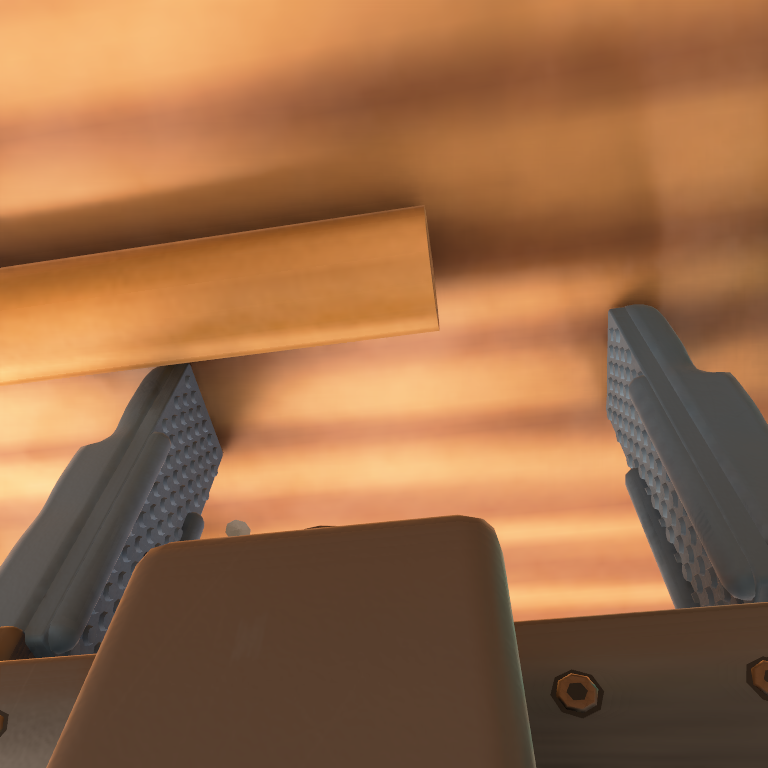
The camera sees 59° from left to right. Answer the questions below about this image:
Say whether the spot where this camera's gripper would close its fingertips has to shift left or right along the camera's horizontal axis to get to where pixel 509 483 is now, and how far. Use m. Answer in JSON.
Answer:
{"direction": "right", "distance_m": 0.028}

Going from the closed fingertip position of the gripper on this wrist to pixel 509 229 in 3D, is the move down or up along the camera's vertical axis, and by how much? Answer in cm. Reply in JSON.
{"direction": "up", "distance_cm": 3.2}

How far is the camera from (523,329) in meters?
0.149

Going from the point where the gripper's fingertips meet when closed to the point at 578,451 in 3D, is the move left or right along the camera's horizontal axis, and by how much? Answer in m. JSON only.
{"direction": "right", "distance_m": 0.044}

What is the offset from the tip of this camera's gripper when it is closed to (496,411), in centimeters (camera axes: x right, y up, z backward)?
(2.3, -0.6, -0.3)

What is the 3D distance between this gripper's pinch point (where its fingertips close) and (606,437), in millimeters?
52

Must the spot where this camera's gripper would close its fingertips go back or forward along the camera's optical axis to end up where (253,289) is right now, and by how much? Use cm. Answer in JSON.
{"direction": "back", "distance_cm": 3.7}

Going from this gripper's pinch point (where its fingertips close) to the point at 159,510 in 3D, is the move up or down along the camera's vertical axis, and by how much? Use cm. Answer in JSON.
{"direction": "down", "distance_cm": 2.4}

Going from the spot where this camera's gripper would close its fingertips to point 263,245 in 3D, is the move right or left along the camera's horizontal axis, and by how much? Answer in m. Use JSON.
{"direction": "left", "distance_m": 0.026}

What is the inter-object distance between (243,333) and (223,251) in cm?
1.5

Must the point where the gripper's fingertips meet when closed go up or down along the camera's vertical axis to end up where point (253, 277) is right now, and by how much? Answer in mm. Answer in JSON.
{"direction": "up", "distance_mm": 20}

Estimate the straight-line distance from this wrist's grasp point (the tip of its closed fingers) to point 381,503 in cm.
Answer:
3.7

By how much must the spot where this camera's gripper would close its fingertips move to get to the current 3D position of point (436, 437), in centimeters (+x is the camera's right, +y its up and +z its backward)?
(0.9, -1.3, -0.8)

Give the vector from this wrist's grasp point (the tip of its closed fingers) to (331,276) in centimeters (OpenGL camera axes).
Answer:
(-1.3, 2.0, 3.9)

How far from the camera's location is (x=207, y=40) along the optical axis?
0.119 m

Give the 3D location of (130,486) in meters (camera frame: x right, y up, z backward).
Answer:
(-0.045, -0.018, -0.120)

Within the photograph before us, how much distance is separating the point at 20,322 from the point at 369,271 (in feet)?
0.219

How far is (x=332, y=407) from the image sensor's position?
16.2 cm

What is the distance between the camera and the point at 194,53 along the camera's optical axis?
120mm

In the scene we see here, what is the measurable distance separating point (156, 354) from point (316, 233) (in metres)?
0.039
